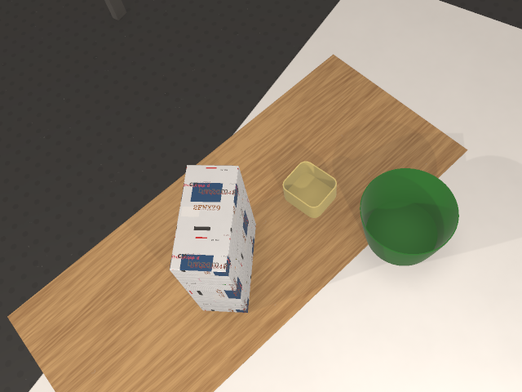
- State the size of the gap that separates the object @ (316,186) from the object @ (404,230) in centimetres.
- 5.1 cm
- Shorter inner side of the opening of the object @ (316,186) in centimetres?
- 5.6 cm
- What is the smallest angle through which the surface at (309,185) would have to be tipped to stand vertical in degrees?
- 90°
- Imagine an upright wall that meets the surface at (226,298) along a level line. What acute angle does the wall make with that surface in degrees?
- 0°
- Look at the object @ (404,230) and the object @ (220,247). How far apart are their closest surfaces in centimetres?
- 14.9 cm
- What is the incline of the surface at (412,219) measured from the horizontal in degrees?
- 0°
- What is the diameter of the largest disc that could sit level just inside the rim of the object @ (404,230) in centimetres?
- 12.3 cm
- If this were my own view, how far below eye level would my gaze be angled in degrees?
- 62°
